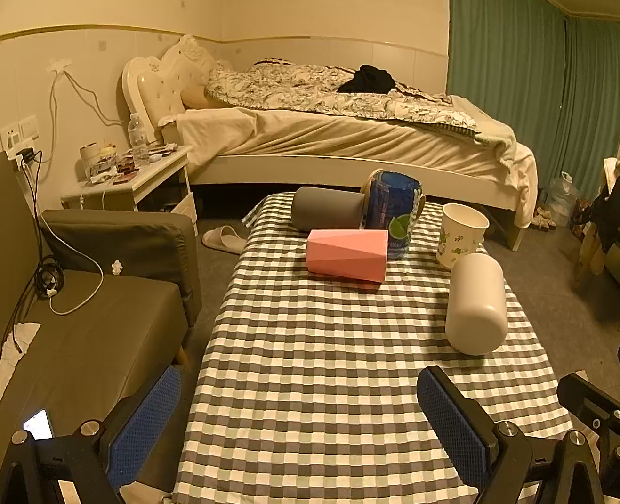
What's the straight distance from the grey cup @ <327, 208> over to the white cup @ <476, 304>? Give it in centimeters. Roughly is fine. 24 cm.
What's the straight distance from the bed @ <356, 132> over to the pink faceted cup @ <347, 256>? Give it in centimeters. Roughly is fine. 105 cm.
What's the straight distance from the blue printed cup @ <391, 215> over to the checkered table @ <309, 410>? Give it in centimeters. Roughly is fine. 26 cm.
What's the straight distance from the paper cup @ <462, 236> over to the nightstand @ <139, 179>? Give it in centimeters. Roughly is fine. 93 cm.
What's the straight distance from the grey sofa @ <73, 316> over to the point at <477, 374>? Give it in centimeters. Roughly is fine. 82 cm.
